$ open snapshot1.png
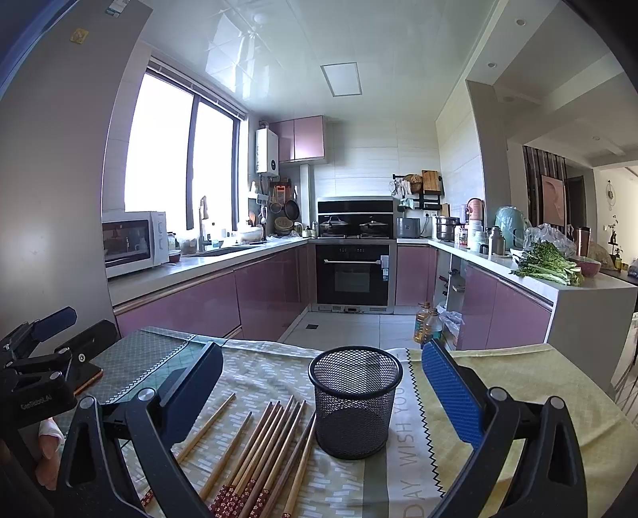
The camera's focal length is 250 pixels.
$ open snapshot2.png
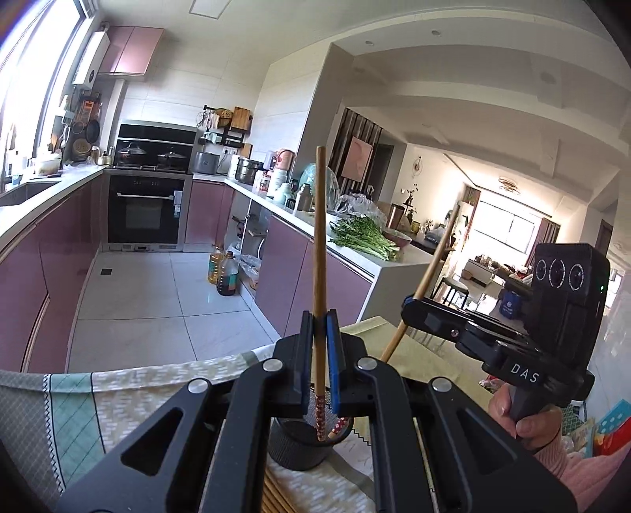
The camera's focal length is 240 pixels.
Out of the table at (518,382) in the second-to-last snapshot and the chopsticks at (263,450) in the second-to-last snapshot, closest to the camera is the chopsticks.
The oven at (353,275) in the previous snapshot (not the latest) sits 8 feet from the camera.
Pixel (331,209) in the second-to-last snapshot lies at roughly 9 feet from the camera.
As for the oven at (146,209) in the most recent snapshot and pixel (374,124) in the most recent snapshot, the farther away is pixel (374,124) in the most recent snapshot.
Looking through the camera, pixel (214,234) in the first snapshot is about 6 feet away.
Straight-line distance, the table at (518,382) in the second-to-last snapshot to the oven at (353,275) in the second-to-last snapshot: 7 feet.
